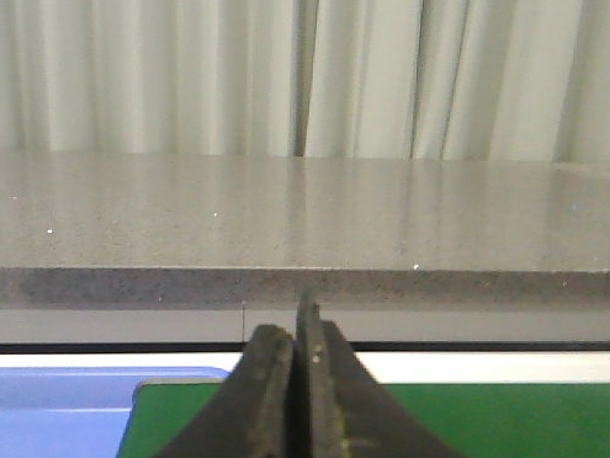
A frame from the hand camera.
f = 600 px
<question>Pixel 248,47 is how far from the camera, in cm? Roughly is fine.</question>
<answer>Around 116cm.</answer>
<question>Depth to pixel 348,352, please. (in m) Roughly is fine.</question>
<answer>0.10m from the camera.</answer>
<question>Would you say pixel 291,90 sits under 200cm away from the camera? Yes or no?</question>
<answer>Yes.</answer>
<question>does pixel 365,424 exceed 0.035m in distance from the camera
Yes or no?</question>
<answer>Yes.</answer>
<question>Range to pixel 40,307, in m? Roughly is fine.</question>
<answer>Depth: 0.60m.</answer>
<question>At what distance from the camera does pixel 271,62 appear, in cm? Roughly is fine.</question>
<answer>About 116cm from the camera.</answer>
